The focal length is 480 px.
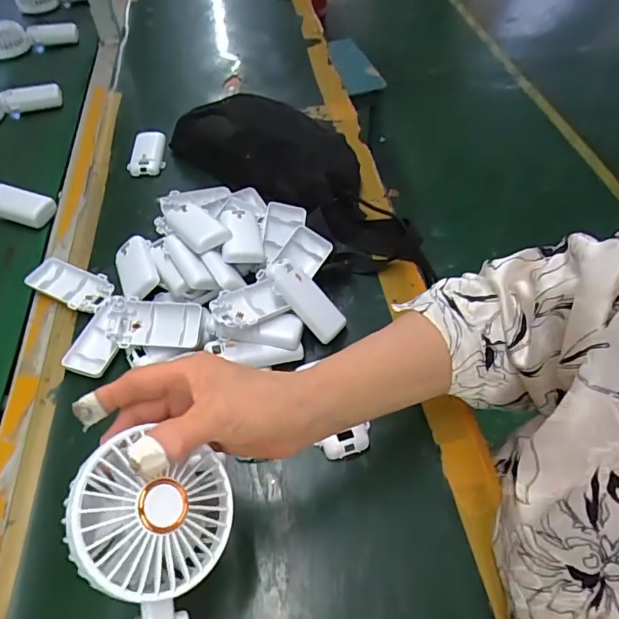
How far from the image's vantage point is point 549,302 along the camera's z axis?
323mm

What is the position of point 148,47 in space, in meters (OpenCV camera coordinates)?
(-0.356, -0.576, 1.048)

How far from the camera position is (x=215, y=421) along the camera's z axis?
253mm

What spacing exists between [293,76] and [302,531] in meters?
0.854

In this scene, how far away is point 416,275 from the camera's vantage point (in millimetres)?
541

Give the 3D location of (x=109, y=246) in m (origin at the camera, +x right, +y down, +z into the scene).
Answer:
(-0.249, -0.079, 0.584)

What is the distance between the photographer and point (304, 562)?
358mm

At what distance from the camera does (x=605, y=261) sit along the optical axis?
0.288 metres

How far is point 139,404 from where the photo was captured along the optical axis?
28.9 cm

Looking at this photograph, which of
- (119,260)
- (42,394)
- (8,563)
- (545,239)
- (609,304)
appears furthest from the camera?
(545,239)

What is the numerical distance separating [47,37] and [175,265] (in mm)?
853

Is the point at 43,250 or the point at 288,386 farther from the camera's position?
the point at 43,250

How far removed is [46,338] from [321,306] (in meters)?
0.292

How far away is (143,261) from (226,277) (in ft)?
0.365

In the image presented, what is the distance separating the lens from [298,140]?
0.591 m

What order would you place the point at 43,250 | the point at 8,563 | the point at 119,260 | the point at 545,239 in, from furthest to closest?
the point at 545,239 → the point at 43,250 → the point at 119,260 → the point at 8,563

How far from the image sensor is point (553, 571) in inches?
10.66

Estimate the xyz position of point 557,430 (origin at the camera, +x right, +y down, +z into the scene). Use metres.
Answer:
(0.147, 0.073, 0.291)

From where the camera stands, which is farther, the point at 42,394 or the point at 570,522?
the point at 42,394

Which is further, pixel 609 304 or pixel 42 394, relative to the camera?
pixel 42 394

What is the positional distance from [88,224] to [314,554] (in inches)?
18.41

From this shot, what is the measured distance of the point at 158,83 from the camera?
1.088 metres
